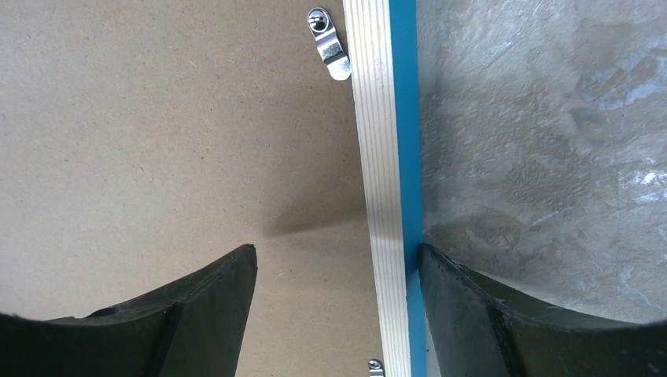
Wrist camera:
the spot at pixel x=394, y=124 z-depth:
0.12 m
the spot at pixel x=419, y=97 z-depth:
0.12 m
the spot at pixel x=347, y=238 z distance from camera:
0.17 m
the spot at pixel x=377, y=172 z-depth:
0.13 m
